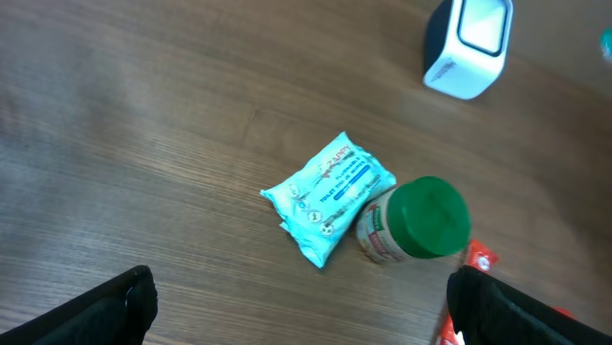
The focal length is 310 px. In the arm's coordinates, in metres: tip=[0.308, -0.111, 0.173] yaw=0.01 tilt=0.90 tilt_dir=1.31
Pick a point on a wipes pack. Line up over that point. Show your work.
Wipes pack: pixel (319, 197)
Spot straight below the gripper: (233, 296)
Error right in the image: about 0.068 m
Error up in the image: about 0.086 m
Image right, in the arm's axes = (cos(yaw), sin(yaw)) = (cos(0.01), sin(0.01)) = (1.000, 0.010)
Image up, in the arm's axes = (-sin(yaw), cos(yaw)) = (-0.010, 1.000)
Move = error right * image right + error up * image up = 0.068 * (1.000, 0.010) + 0.086 * (-0.010, 1.000) = (0.067, 0.087) m
Goal = tip + move = (0.308, -0.111) + (0.067, 0.087) = (0.375, -0.024) m
Distance to move = sqrt(0.067^2 + 0.087^2) = 0.110 m
Lined up before moving (within 0.02 m)? 0.110 >= 0.02, so no
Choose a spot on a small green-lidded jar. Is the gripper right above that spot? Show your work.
Small green-lidded jar: pixel (413, 223)
Spot straight below the gripper: (233, 296)
Error right in the image: about 0.123 m
Error up in the image: about 0.052 m
Image right, in the arm's axes = (cos(yaw), sin(yaw)) = (cos(0.01), sin(0.01)) = (1.000, 0.010)
Image up, in the arm's axes = (-sin(yaw), cos(yaw)) = (-0.010, 1.000)
Move = error right * image right + error up * image up = 0.123 * (1.000, 0.010) + 0.052 * (-0.010, 1.000) = (0.122, 0.053) m
Goal = tip + move = (0.308, -0.111) + (0.122, 0.053) = (0.430, -0.058) m
Distance to move = sqrt(0.122^2 + 0.053^2) = 0.133 m
Lined up (within 0.02 m)? 0.133 >= 0.02, so no
